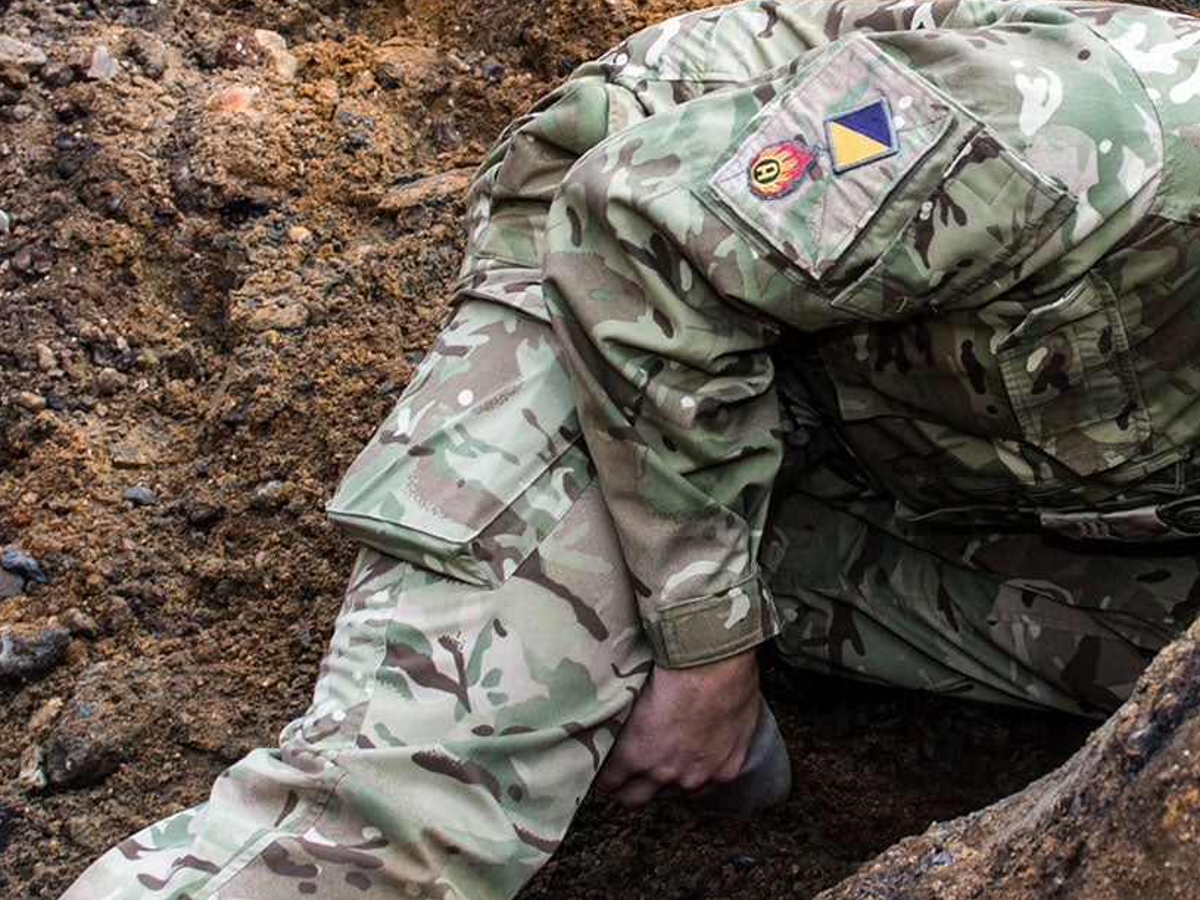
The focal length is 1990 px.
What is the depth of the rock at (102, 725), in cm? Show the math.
Opposite edges: (146, 660), (58, 789)
Actual span ≈ 19.8 cm
Span in pixels = √((146 - 58)² + (789 - 660)²) = 156 px
Distance = focal length · actual span / span in pixels = 1990 · 19.8 / 156 = 252.6 cm
